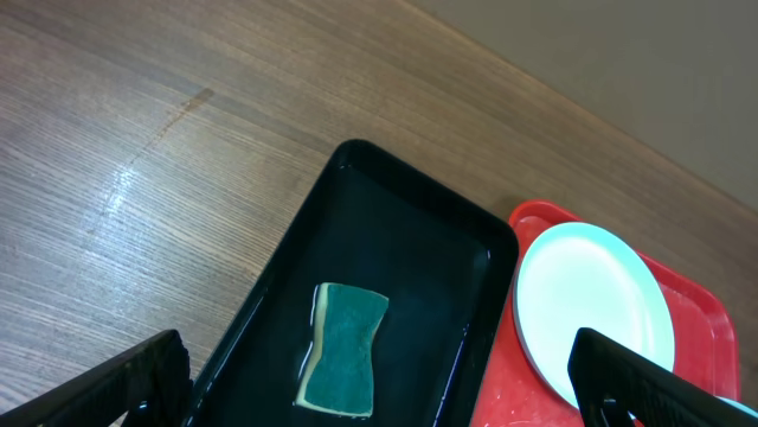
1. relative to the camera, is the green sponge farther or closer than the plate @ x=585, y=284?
Closer.
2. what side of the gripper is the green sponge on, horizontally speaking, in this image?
Left.
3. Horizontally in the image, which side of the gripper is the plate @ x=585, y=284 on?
Right.
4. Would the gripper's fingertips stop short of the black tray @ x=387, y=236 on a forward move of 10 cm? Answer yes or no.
Yes.
